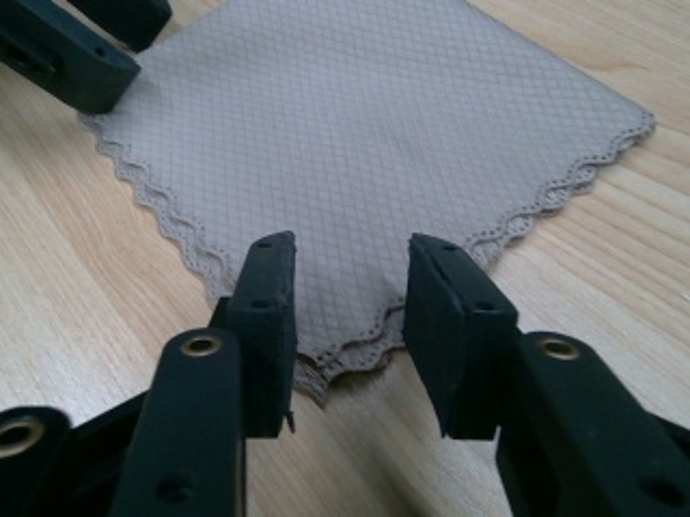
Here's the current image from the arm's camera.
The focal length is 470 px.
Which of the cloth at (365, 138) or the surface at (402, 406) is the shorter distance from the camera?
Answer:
The surface at (402, 406)
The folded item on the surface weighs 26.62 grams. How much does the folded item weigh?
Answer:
The folded item weighs 26.62 grams.
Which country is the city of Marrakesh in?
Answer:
Marrakesh is in Morocco.
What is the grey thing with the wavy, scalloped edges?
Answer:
It is a folded piece of cloth with a fine diamond pattern.
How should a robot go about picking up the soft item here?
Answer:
Pinch it gently by a corner, catching all the layers, and lift slowly so it doesn't unfold.
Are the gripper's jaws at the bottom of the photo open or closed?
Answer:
The gripper is open, with a clear gap between its two jaws.
